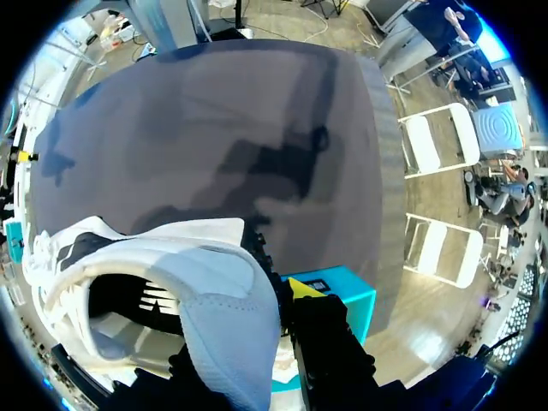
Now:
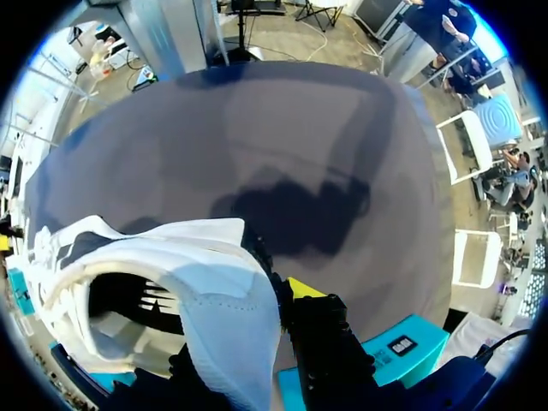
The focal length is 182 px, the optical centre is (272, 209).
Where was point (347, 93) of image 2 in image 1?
[282, 59]
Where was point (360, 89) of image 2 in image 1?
[298, 56]
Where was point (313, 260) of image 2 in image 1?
[223, 173]
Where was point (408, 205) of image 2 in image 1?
[330, 147]
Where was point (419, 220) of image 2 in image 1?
[345, 164]
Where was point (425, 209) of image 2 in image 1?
[356, 157]
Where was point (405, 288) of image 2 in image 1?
[326, 229]
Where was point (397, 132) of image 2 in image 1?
[329, 89]
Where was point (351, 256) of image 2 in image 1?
[257, 176]
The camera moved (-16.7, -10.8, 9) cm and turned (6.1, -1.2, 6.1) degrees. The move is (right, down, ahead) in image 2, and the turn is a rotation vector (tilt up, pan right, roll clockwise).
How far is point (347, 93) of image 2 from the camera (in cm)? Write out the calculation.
In image 1: (282, 59)
Lens distortion: too large to triangulate
Estimated depth ≈ 30.9 cm
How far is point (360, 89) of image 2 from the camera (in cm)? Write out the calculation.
In image 1: (298, 56)
Lens distortion: too large to triangulate
Estimated depth ≈ 31.5 cm
